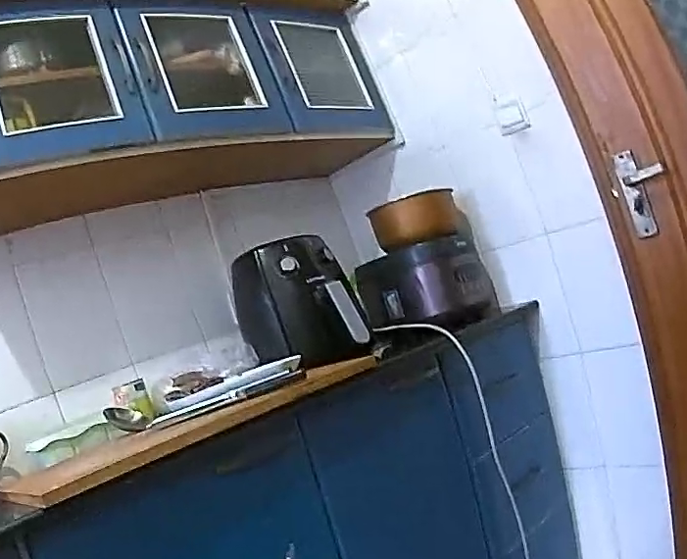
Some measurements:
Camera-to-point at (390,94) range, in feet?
5.4
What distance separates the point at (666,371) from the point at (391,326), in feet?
2.1
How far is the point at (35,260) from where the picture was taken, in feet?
4.0
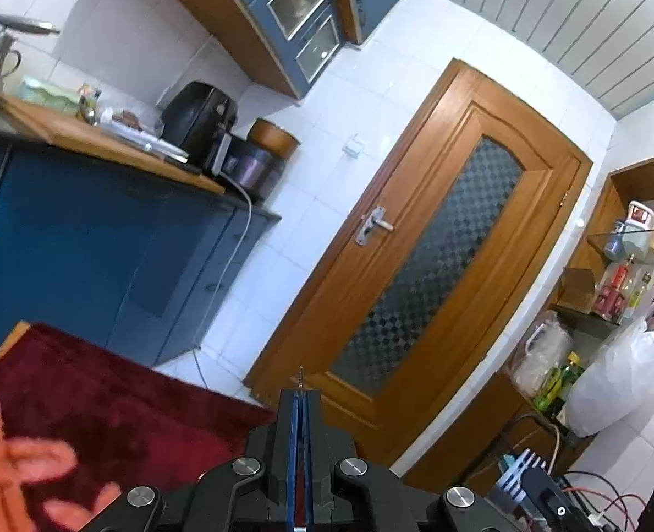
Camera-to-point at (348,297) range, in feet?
4.7
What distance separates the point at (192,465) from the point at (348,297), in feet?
3.8
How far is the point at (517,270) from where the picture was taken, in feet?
4.5
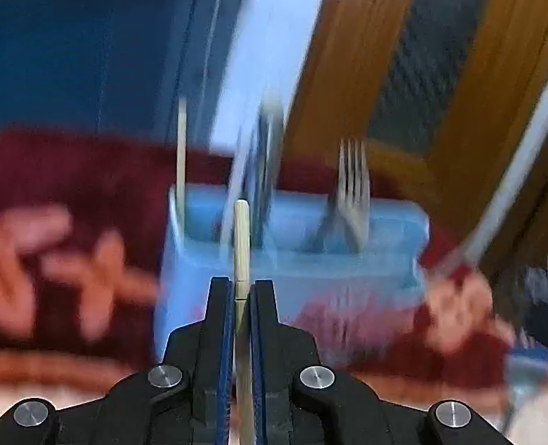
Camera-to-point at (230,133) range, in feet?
5.8
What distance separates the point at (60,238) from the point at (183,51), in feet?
3.4
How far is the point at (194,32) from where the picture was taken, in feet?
4.0
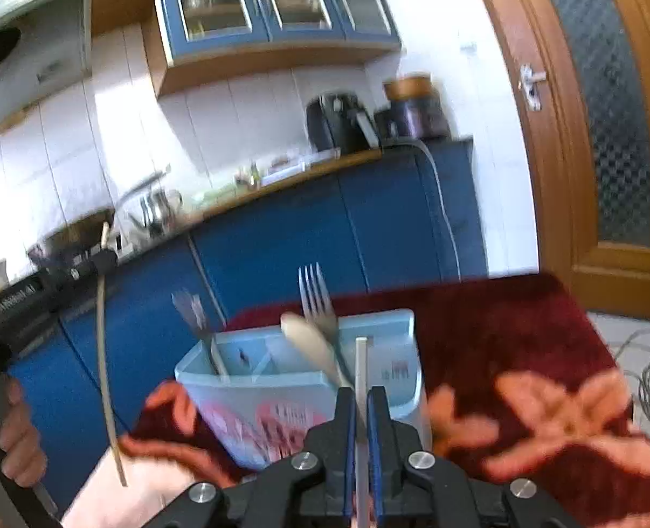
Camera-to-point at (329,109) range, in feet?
3.8
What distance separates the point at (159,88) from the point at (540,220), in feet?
5.1
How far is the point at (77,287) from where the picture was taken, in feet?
0.6
